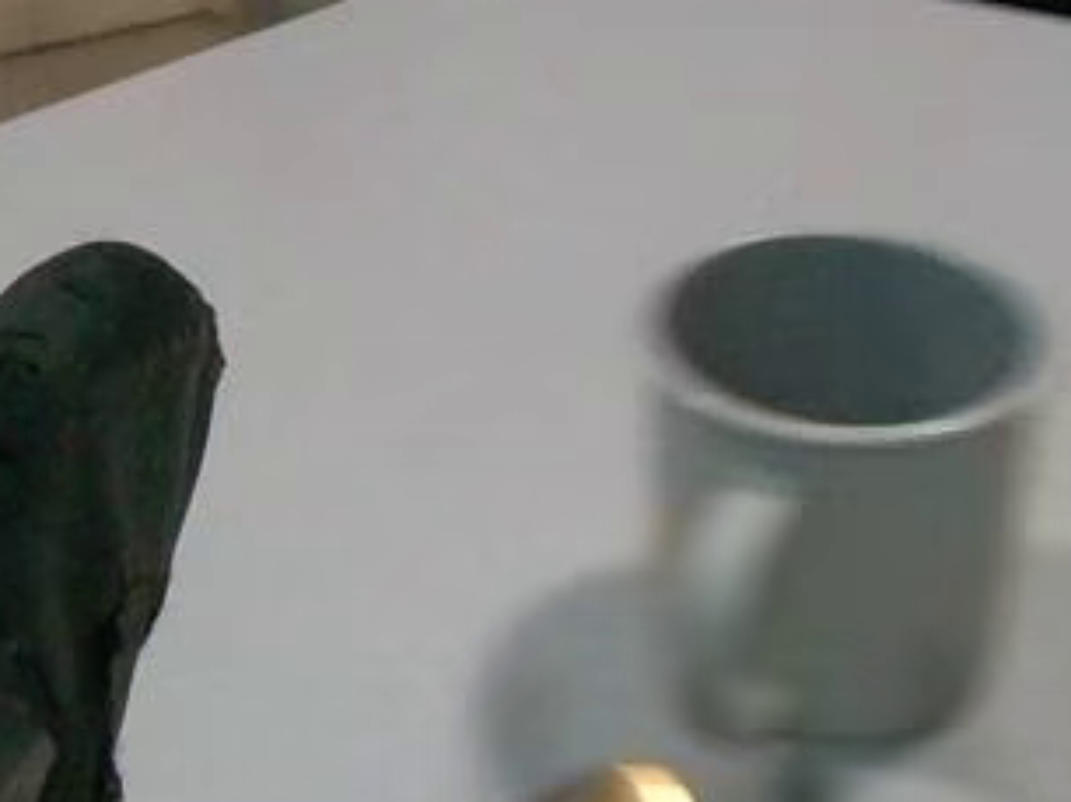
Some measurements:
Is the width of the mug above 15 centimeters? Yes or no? no
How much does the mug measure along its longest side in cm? 10.8 centimeters
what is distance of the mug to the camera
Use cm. 26.2 centimeters
